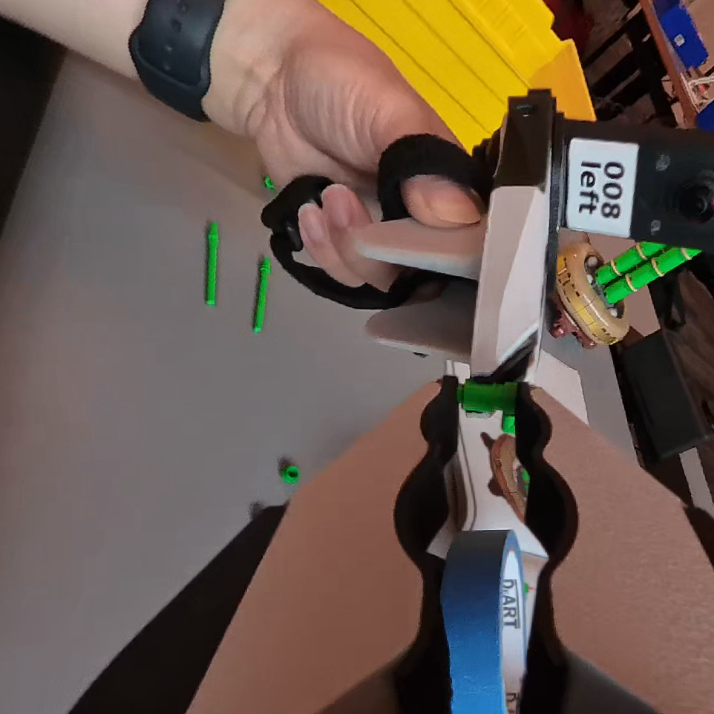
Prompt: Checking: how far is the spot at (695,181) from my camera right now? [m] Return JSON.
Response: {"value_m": 0.227}

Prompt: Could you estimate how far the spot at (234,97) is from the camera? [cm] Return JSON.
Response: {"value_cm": 27.1}

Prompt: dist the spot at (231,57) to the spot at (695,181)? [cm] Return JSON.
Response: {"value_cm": 18.6}

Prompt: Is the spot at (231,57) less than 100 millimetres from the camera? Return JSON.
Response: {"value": false}

